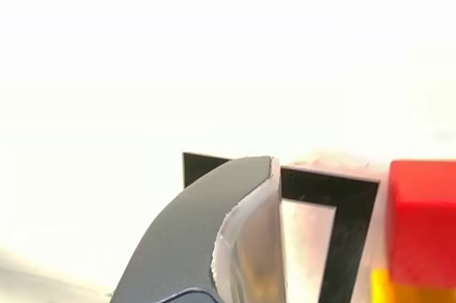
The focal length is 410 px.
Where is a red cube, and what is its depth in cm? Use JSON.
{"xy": [448, 208], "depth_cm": 14.6}
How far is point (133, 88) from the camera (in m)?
0.191
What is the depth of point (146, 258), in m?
0.082
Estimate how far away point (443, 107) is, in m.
0.169
